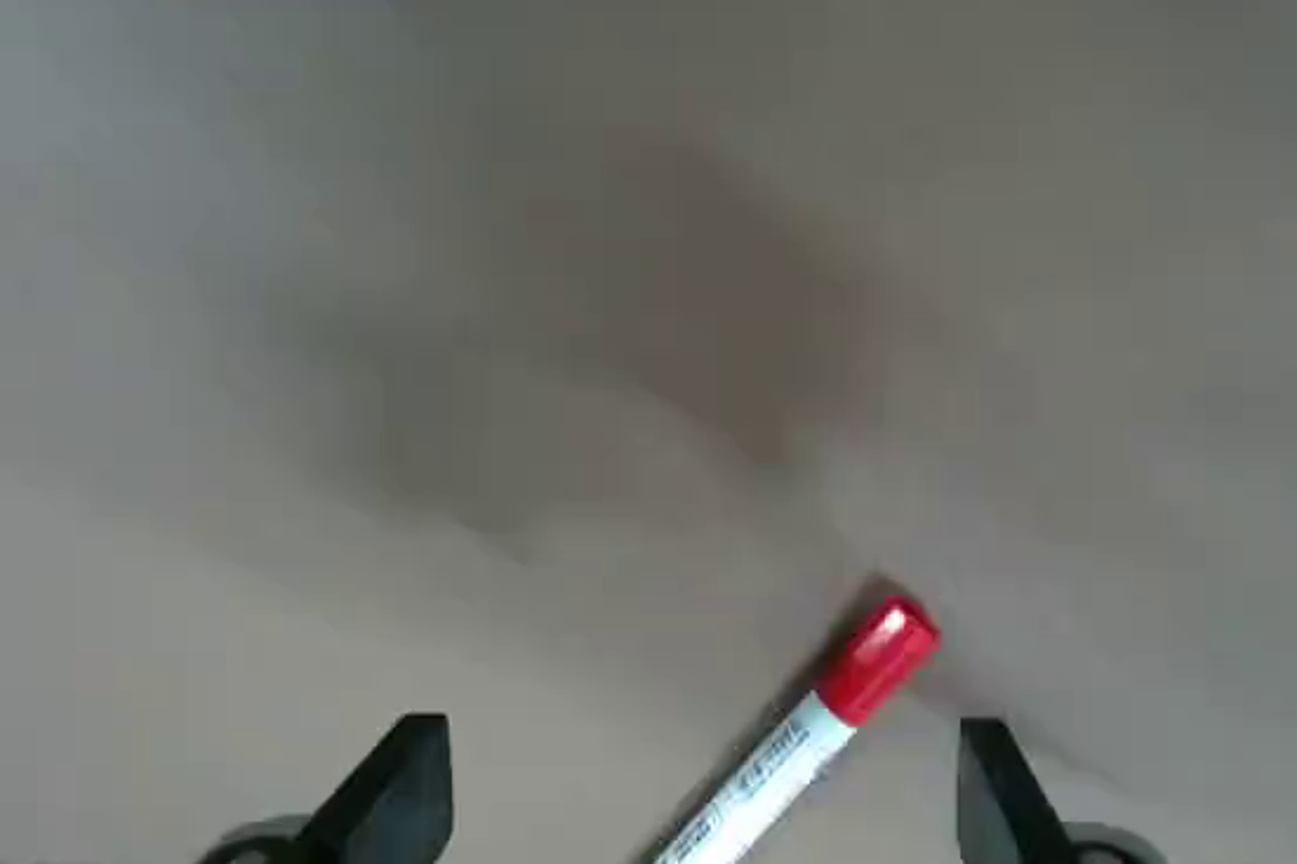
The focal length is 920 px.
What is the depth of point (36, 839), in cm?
23.3
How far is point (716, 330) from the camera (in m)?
0.21
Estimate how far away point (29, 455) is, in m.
0.21
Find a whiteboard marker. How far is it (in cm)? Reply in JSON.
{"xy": [898, 636], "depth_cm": 21.9}
